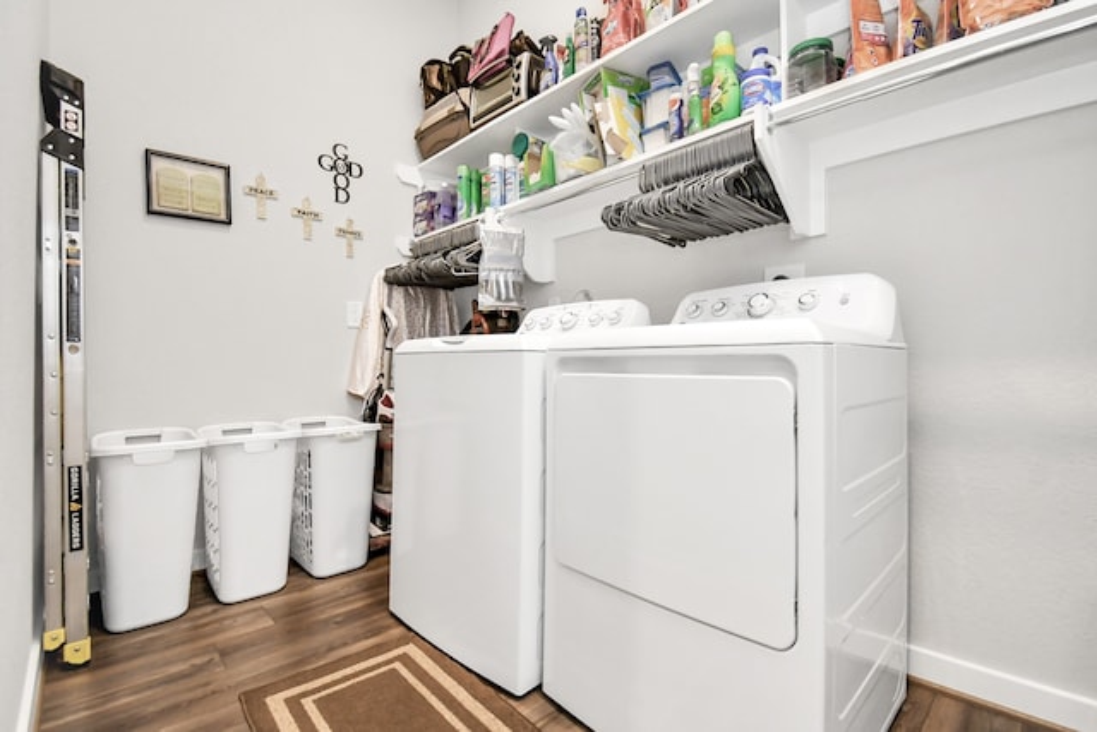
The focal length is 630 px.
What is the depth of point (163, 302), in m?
2.38
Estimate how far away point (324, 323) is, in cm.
277.0
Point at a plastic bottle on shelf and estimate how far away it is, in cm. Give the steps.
Pixel: (724, 81)
Edge pixels: (724, 31), (724, 120)
Apparent size = 120 - 31 = 89 px
Actual size ≈ 25.1 cm
Depth = focal length × actual size / apparent size = 630 × 25.1 / 89 = 177.7 cm
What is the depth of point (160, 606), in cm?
201.7
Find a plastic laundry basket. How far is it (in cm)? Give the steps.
Pixel: (146, 523)
Edge pixels: (141, 626), (151, 429)
Apparent size = √((151 - 141)² + (626 - 429)²) = 197 px
Actual size ≈ 62.4 cm
Depth = focal length × actual size / apparent size = 630 × 62.4 / 197 = 199.6 cm
